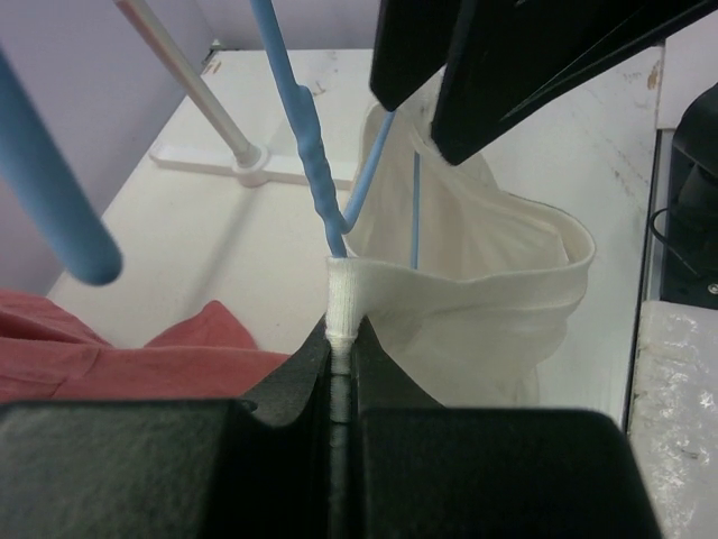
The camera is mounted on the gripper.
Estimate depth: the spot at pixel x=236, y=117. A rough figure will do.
around 27in
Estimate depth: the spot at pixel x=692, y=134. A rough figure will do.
around 13in
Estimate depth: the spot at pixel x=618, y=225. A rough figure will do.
around 17in
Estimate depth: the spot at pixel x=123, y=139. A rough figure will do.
around 27in
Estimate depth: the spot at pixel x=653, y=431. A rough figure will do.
around 13in
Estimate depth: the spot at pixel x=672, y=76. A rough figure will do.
around 20in
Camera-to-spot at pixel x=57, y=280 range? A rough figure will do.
around 24in
